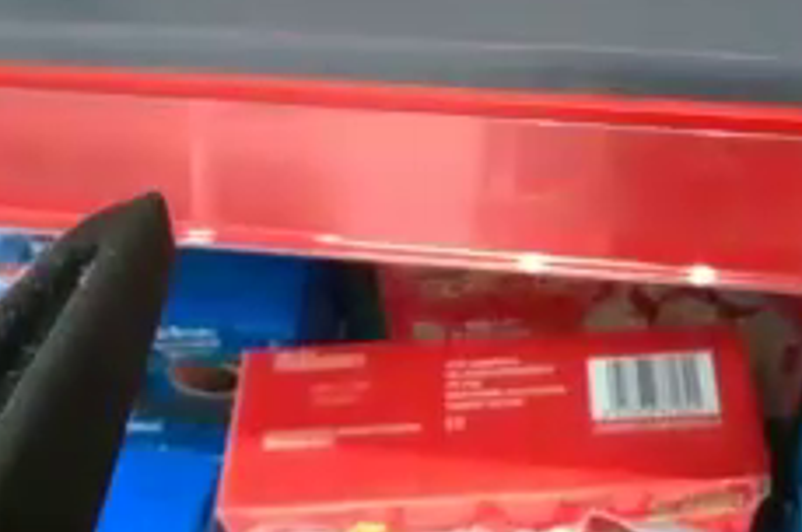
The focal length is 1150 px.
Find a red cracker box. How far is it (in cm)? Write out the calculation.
Pixel: (481, 488)
Edges: (218, 502), (763, 471)
Span in the image = √((763 − 218)² + (502 − 471)²) = 546 px
Physical span ≈ 23.0 cm
Depth = focal length × physical span / span in the image = 1150 × 23.0 / 546 = 48.4 cm
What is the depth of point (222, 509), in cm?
48.5
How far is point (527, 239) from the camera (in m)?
0.255
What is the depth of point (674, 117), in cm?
23.6
